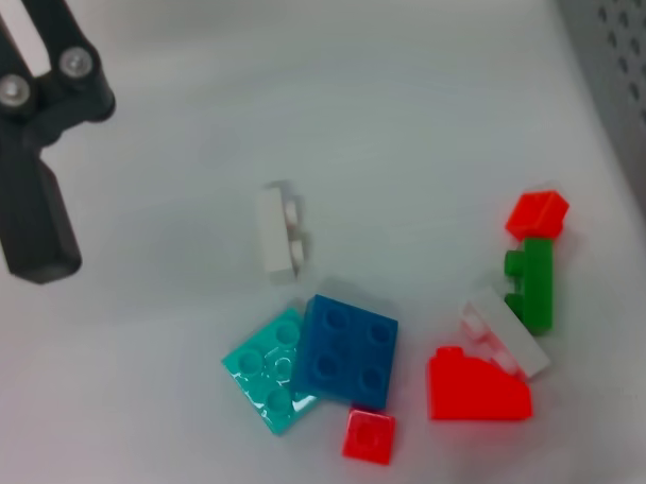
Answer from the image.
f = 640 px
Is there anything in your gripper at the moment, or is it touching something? No, the visible part of my gripper isn't holding or touching anything.
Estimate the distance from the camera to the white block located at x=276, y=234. Approximately 0.232 metres
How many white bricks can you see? Two white bricks
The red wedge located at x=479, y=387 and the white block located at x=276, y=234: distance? Approximately 0.087 metres
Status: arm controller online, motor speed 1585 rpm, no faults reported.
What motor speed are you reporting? 1585 rpm
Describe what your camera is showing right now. Several small toy building bricks in red, white, green, teal and blue lie on a pale surface, with part of a black gripper at the upper left and a grey perforated object at the upper right.
